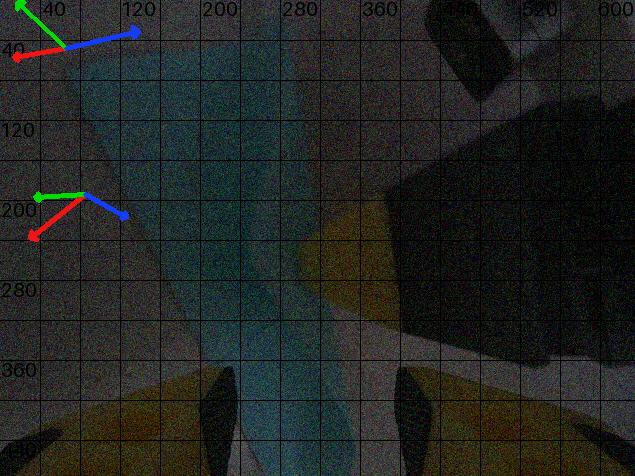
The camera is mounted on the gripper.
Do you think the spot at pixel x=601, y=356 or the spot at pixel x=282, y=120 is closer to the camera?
The spot at pixel x=601, y=356

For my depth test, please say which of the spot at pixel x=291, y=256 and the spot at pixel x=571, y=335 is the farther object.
The spot at pixel x=291, y=256

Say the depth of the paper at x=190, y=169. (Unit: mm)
131 mm

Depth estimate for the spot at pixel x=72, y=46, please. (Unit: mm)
113 mm

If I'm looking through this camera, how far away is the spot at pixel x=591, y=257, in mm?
96 mm

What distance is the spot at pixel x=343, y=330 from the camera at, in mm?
164 mm

